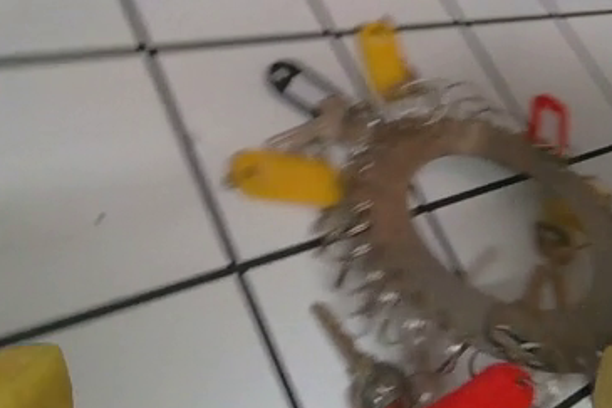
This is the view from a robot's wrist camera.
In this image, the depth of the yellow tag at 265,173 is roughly 0.27 m.
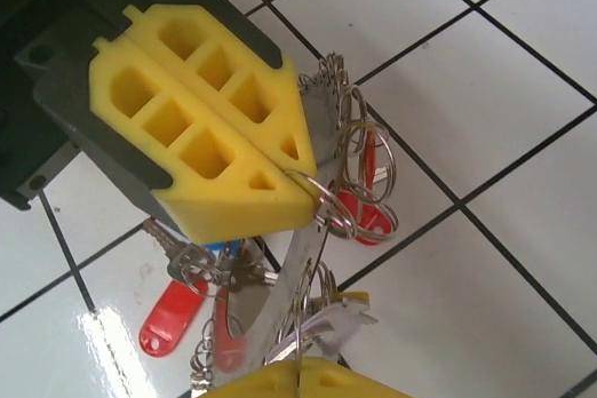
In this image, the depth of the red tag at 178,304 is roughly 0.24 m.
